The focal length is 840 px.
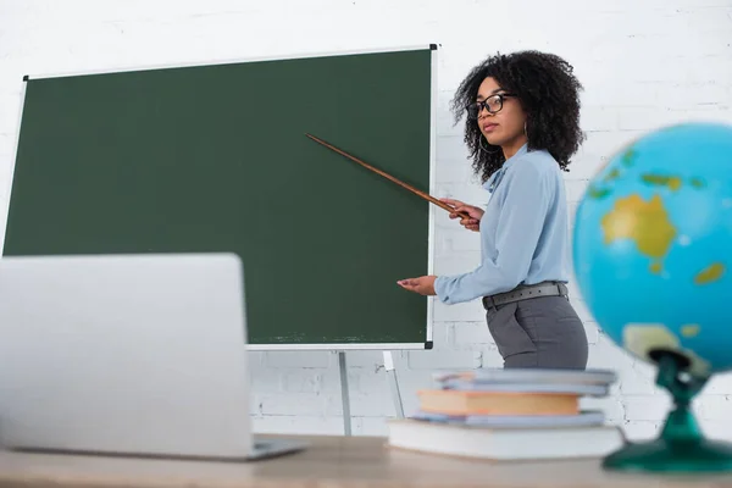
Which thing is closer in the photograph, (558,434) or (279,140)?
(558,434)

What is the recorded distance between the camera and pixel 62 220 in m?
2.82

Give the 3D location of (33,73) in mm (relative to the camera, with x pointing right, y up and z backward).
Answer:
(-1244, 637, -3141)

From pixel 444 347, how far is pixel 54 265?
6.66 feet

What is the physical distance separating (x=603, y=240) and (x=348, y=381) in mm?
2128

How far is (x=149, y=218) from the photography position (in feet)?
8.95

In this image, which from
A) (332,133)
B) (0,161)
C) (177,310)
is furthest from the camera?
(0,161)

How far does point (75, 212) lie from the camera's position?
282 centimetres

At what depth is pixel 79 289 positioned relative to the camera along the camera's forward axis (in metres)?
0.85

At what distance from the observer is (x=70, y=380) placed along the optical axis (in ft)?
2.85

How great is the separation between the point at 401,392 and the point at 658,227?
2124 mm

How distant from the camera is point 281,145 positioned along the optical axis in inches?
104

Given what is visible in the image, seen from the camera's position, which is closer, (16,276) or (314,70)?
(16,276)

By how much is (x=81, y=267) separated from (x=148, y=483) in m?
0.25

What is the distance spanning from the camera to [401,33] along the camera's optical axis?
116 inches

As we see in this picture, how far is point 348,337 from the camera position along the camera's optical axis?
2.48m

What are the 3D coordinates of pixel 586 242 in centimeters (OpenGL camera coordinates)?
(22, 0, -83)

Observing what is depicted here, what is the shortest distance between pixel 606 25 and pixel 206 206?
4.78ft

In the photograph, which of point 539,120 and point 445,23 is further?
point 445,23

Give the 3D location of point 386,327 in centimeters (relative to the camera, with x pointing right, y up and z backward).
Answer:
(6, -24, -245)

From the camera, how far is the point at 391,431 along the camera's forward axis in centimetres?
95

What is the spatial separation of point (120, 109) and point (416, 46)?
104 cm

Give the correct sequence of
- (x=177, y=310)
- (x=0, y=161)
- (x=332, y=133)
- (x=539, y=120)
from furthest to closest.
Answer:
1. (x=0, y=161)
2. (x=332, y=133)
3. (x=539, y=120)
4. (x=177, y=310)
